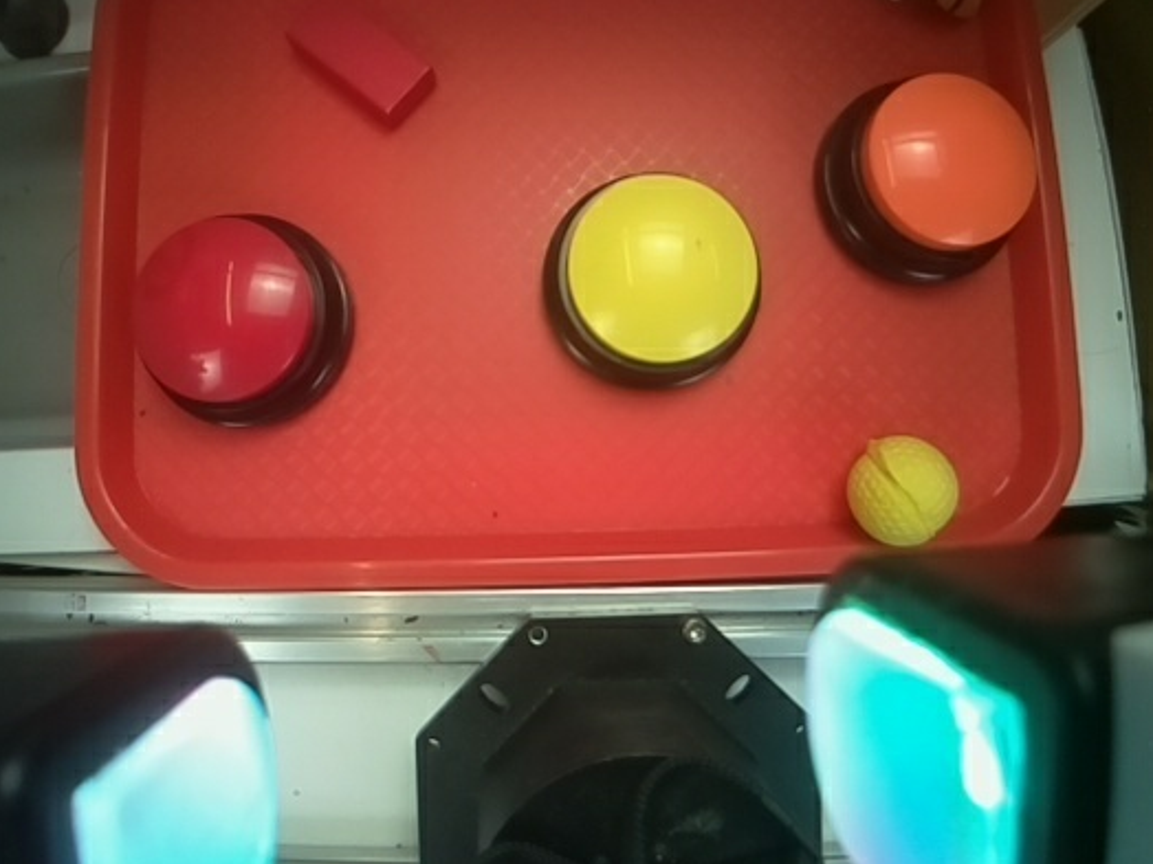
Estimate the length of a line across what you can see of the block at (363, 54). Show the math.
Actual span ≈ 3.2 cm
Endpoints: (336, 87), (385, 29)
Span in pixels = √((385 − 336)² + (87 − 29)²) = 76 px
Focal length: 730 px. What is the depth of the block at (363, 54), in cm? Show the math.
Depth = focal length × actual span ÷ span in pixels = 730 × 3.2 ÷ 76 = 30.7 cm
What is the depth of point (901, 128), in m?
0.274
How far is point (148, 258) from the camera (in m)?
0.299
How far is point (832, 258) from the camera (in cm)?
30.1
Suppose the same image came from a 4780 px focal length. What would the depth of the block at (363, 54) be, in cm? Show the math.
Depth = focal length × actual span ÷ span in pixels = 4780 × 3.2 ÷ 76 = 201.3 cm
